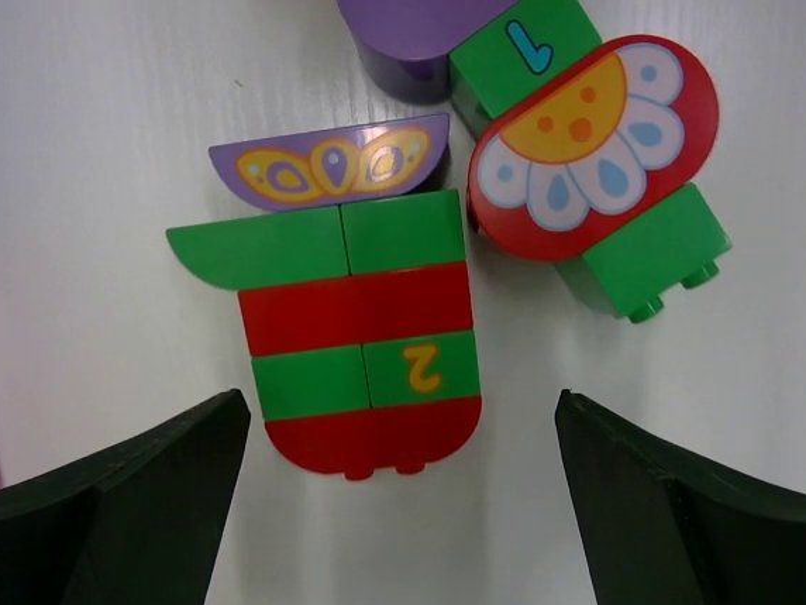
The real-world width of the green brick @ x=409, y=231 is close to 1.9 cm.
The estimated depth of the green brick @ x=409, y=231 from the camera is 14.8 cm.
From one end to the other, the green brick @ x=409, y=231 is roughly 3.1 cm.
